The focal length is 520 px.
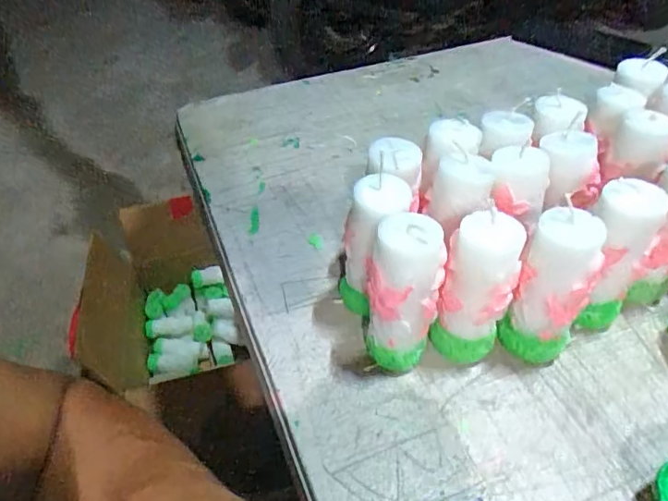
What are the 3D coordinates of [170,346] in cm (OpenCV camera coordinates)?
(-40.1, 23.4, 124.4)

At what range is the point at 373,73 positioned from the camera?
2.221ft

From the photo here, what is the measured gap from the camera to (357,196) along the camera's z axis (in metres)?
0.319

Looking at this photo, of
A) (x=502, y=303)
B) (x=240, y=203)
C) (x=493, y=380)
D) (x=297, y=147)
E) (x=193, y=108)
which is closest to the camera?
(x=502, y=303)

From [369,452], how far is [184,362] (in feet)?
3.382

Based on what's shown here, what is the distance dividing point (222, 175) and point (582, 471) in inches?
15.94

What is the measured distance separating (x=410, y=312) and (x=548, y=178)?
0.135 m

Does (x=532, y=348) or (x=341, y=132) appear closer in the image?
(x=532, y=348)

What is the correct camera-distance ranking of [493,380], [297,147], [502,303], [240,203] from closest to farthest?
[502,303] < [493,380] < [240,203] < [297,147]

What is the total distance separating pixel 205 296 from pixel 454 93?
90.2cm

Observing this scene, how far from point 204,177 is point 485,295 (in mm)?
340

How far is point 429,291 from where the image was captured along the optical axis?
30.5 centimetres

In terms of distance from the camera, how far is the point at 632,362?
1.165 ft

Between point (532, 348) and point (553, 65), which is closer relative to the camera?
point (532, 348)

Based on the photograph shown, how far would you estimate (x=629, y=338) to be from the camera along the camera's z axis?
0.368m

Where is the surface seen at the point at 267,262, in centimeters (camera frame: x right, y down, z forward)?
(-5.7, 1.1, 43.3)

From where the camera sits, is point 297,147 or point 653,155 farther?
point 297,147

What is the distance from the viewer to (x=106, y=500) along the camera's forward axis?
28.3cm

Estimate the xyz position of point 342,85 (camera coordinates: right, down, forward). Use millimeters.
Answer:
(10, -215, 673)

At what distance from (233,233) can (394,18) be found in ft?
0.933

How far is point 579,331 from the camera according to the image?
1.227ft

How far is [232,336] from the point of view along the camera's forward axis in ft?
4.153

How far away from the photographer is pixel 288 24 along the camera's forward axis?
18.75 inches
